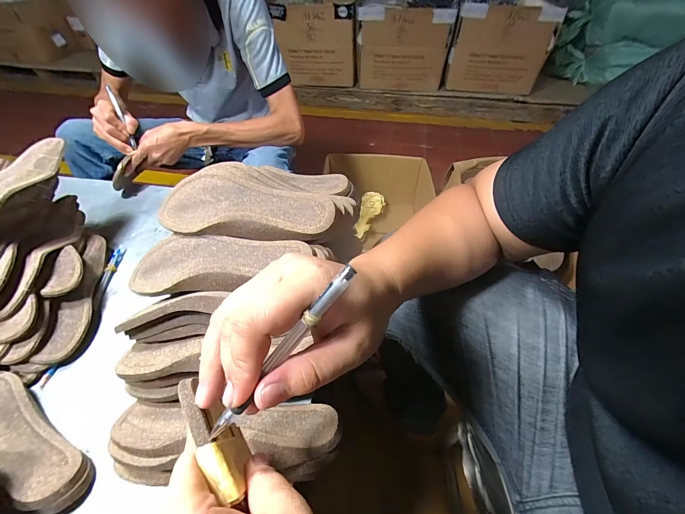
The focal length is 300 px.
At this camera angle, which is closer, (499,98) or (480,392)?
(480,392)

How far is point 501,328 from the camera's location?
1.278 feet

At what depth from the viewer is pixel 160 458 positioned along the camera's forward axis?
0.950 feet

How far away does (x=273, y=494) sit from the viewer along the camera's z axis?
0.174m

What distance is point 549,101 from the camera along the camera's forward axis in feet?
6.675

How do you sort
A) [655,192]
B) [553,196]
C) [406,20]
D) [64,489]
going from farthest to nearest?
[406,20], [64,489], [553,196], [655,192]

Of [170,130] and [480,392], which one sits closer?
[480,392]

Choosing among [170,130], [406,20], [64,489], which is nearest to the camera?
[64,489]

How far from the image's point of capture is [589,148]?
22.5 cm

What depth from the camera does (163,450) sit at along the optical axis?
0.950 feet

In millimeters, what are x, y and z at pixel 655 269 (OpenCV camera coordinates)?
(204, 8, 198)

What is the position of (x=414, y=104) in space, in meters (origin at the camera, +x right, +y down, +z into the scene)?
(0.493, -1.046, 2.081)

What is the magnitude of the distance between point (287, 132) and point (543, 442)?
2.460 feet

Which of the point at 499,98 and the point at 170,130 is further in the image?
the point at 499,98

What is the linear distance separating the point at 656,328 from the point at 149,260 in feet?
1.613

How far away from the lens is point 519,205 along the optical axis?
0.305 metres

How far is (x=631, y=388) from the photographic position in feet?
0.718

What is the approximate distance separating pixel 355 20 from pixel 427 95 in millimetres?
643

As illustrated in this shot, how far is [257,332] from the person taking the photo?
16.3 centimetres

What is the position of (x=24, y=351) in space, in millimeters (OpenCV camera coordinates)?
(-392, 117, 375)

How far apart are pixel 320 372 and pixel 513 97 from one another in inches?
94.74

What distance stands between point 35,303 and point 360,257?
0.421 meters

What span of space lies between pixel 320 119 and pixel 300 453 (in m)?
2.093
